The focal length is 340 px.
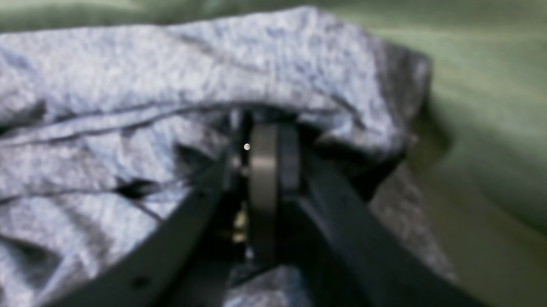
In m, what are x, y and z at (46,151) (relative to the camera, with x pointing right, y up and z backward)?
(-0.088, 0.001, -0.132)

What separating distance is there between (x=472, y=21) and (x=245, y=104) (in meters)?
0.091

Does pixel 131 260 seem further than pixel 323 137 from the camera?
No

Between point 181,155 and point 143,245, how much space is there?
5.9 centimetres

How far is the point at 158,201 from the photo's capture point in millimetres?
128

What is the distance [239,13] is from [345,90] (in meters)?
0.063

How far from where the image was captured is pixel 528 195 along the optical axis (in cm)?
11.6

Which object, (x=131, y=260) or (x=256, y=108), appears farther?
(x=256, y=108)

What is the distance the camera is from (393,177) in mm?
117

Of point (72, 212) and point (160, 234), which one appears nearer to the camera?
point (160, 234)

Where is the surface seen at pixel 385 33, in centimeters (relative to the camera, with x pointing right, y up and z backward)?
(4.3, 4.6, -13.4)

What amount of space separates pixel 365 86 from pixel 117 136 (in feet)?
0.297

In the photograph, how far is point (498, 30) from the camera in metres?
0.126

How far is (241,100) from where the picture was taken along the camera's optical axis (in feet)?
0.363

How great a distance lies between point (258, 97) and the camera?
4.33 inches

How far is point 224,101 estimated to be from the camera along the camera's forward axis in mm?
111

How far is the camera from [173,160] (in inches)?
4.81

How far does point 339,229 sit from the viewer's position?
7.2cm

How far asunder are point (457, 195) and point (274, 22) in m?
0.089

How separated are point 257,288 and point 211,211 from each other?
38 millimetres

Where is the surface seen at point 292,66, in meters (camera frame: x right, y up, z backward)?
(0.006, 0.028, -0.113)
